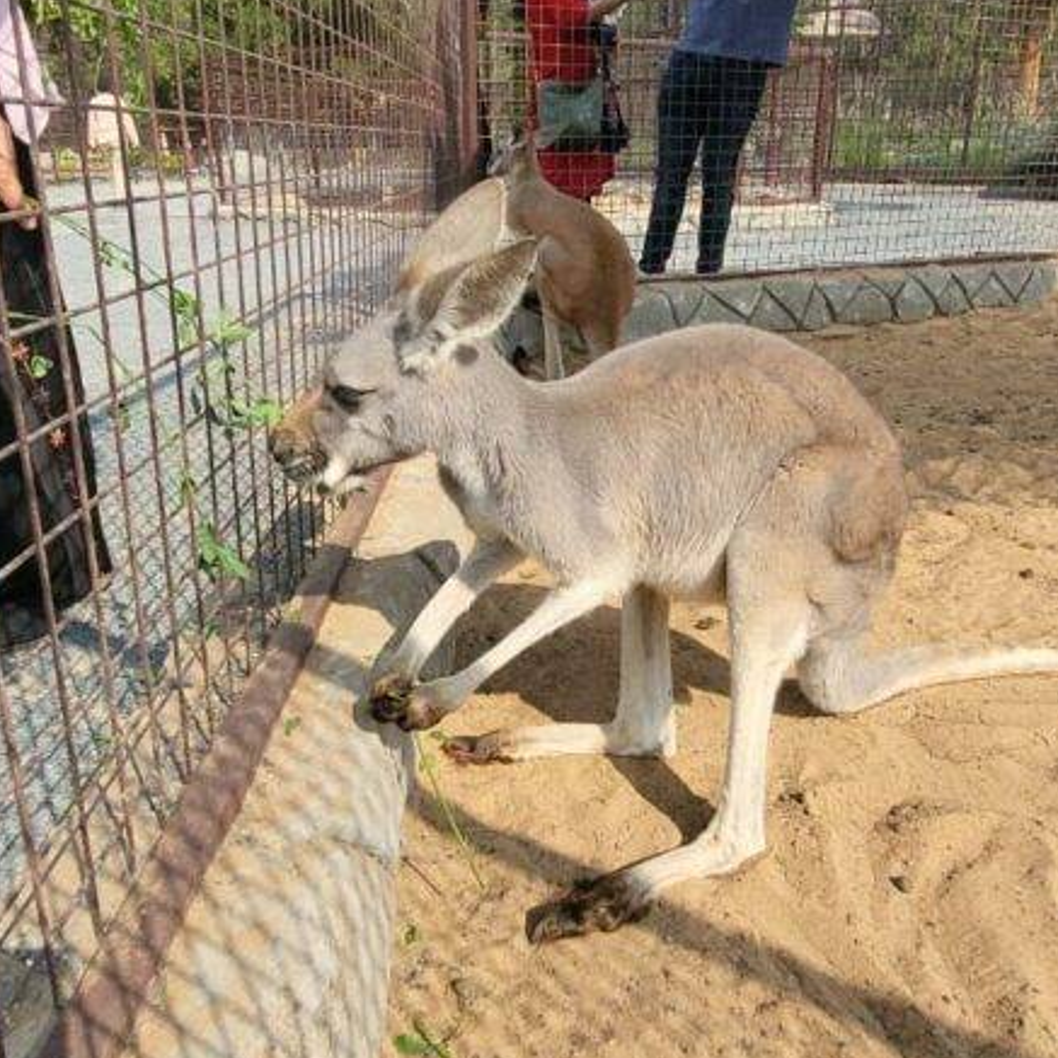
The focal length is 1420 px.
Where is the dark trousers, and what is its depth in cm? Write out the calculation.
Pixel: (708, 139)
Opposite edges: (662, 269), (720, 56)
Size in pixels = √((720 - 662)² + (269 - 56)²) = 221 px
Real size ≈ 70.4 cm
Distance from the camera = focal length × real size / size in pixels = 1420 × 70.4 / 221 = 452.3 cm
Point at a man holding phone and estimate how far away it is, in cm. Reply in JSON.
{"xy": [737, 25], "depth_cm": 441.8}
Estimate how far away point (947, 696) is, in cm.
249.8
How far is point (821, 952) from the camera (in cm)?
197.8
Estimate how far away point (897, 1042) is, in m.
1.853
